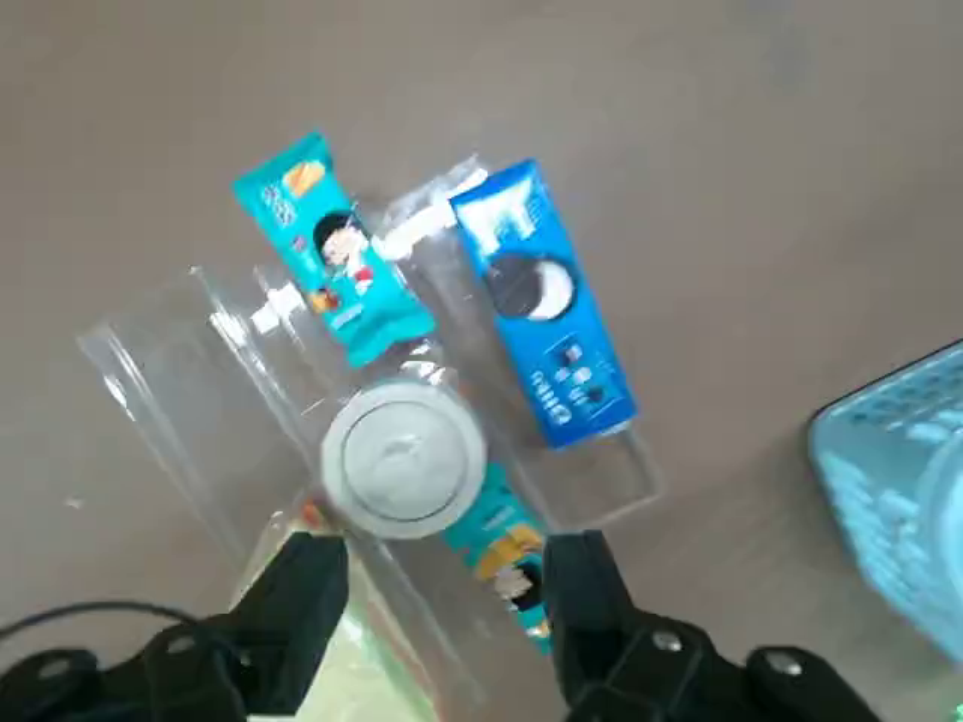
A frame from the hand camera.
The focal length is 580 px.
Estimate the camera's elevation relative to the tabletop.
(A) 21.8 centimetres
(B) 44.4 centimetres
B
